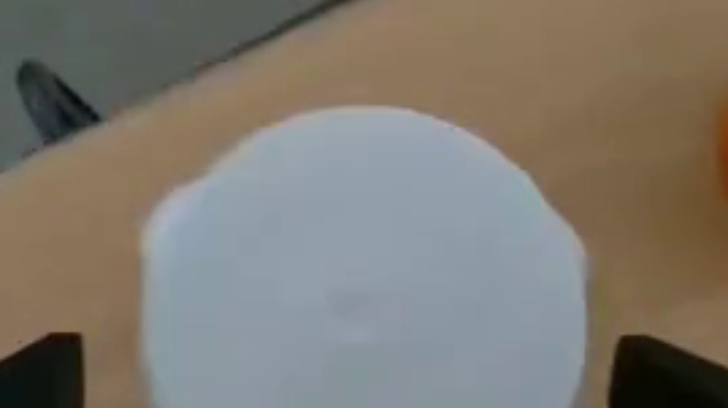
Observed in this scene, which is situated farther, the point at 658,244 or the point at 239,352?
the point at 658,244

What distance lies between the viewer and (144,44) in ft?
4.208

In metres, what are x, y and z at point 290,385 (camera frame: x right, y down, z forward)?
(-0.007, 0.016, 0.076)

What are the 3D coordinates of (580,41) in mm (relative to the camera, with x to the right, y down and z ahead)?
(40, -30, 168)

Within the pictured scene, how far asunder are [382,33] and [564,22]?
3.4cm

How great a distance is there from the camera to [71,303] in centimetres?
16.4

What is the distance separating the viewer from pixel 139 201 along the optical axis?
0.168 metres

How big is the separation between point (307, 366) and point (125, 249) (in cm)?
9.8

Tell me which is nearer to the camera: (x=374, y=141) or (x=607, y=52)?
(x=374, y=141)

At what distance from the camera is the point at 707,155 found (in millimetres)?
161

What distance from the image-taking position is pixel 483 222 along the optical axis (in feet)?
0.257

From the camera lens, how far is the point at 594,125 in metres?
0.164

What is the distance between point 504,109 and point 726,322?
0.175 ft

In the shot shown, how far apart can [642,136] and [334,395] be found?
0.105m

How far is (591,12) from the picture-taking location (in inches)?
6.67

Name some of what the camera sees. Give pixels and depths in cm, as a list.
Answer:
- white-bodied bottle [361, 333]: 7.7 cm

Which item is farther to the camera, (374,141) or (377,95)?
(377,95)

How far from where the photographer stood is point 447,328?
0.250 feet
